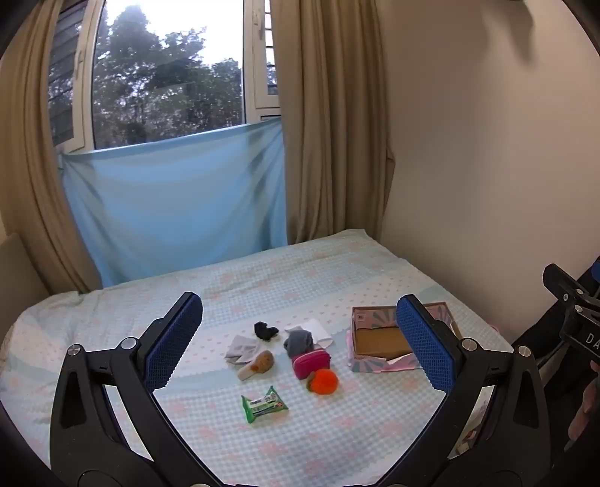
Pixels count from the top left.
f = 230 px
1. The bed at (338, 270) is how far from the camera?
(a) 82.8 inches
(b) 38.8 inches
(b)
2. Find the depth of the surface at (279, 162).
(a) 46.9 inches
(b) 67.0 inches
(a)
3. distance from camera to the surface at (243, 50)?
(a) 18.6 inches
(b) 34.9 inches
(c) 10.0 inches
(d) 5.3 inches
(b)
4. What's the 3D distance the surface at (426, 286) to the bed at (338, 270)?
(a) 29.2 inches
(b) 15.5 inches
(b)
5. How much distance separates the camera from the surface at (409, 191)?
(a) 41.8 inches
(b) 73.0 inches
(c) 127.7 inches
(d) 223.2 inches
(a)
